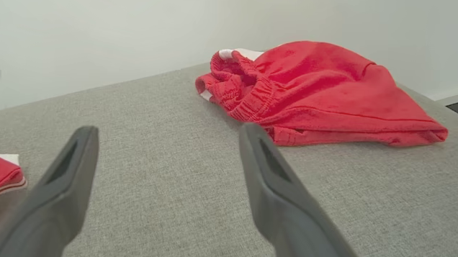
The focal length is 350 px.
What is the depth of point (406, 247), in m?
0.200
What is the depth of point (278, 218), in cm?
8.1
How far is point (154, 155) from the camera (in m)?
0.297
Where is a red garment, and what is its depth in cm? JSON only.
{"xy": [320, 96], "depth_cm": 28.5}
